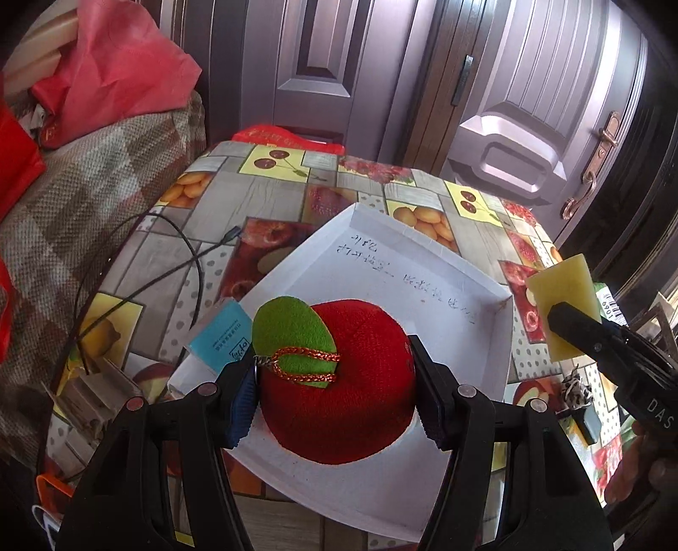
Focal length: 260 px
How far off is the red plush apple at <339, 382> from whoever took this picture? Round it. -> 8 centimeters
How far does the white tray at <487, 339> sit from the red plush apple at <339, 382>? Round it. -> 27 centimeters
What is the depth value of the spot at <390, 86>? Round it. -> 54 centimeters
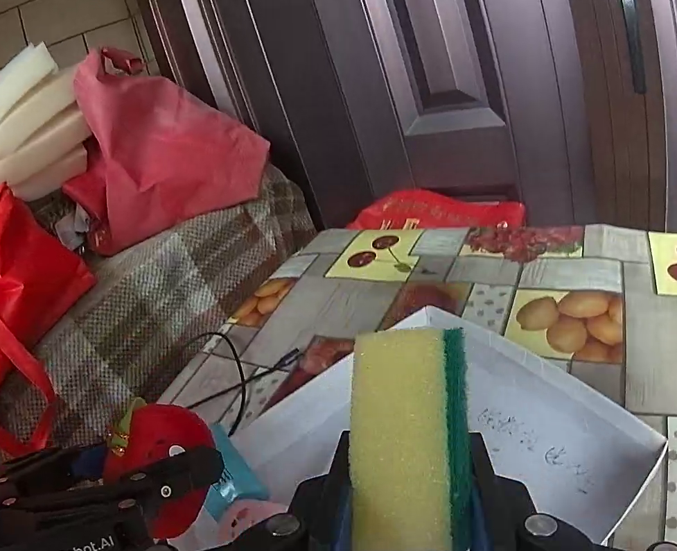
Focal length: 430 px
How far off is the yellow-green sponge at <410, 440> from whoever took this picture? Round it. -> 10 centimeters
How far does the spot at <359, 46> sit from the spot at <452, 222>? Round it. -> 40 centimeters
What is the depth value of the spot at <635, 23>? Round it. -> 38 centimeters
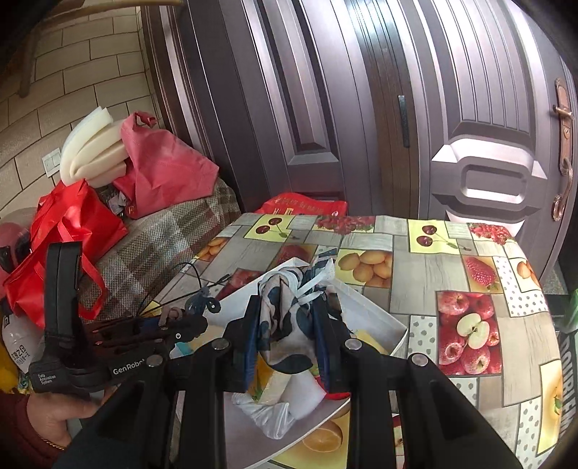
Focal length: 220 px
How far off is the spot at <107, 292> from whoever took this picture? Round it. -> 43 centimeters
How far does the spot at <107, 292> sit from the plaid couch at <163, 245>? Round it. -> 22 centimeters
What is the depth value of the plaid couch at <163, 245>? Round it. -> 57 centimeters
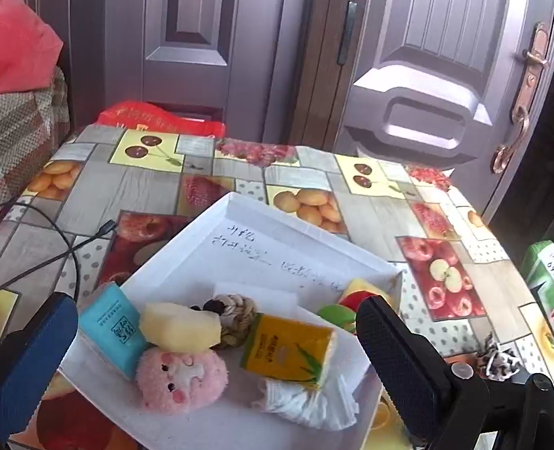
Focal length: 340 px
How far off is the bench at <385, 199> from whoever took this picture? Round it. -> 59 centimeters
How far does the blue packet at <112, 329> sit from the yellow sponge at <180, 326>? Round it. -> 6 centimeters
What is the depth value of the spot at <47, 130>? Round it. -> 48 centimeters
